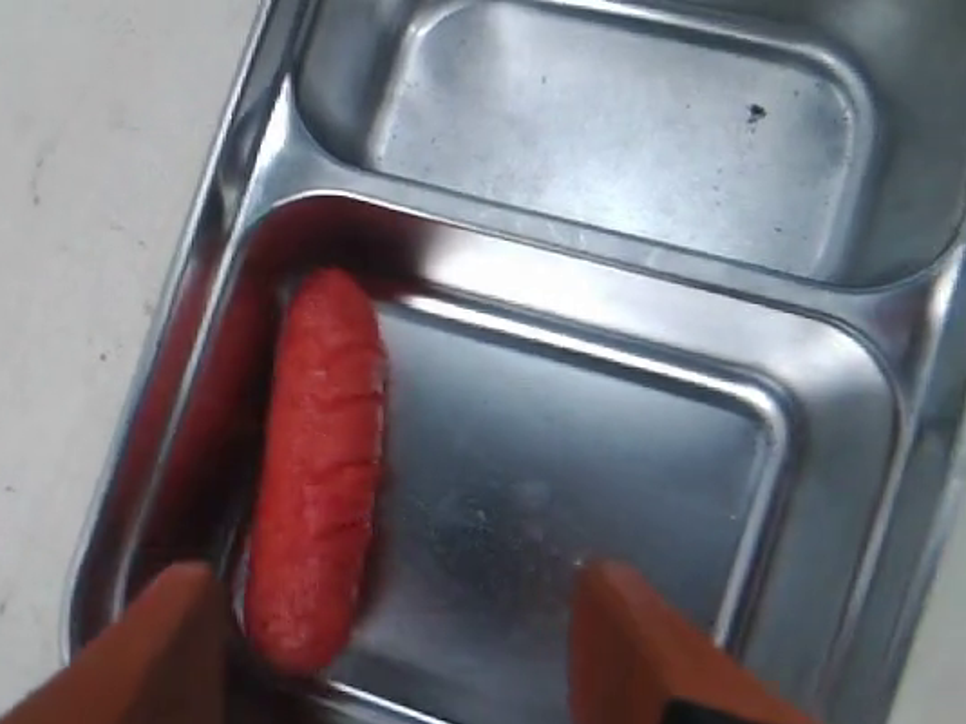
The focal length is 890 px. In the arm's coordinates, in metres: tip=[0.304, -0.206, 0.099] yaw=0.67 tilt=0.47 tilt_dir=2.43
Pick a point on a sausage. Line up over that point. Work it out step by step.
Sausage: pixel (326, 411)
Going straight down, the gripper lands at: (432, 563)
Gap right in the image ≈ -0.023 m
Gap up in the image ≈ 0.036 m
Image right, in the arm's axes = (cos(yaw), sin(yaw)) = (cos(0.67), sin(0.67)) = (0.784, 0.621)
Image up, in the arm's axes = (-sin(yaw), cos(yaw)) = (-0.621, 0.784)
Move = gap right × image right + gap up × image up = -0.023 × (0.784, 0.621) + 0.036 × (-0.621, 0.784) = (-0.040, 0.014) m
Target = tip + move = (0.304, -0.206) + (-0.040, 0.014) = (0.264, -0.192) m
Distance to move = √((-0.040)² + 0.014²) = 0.042 m
Lined up already (within 0.02 m)? 0.042 ≥ 0.02, so no
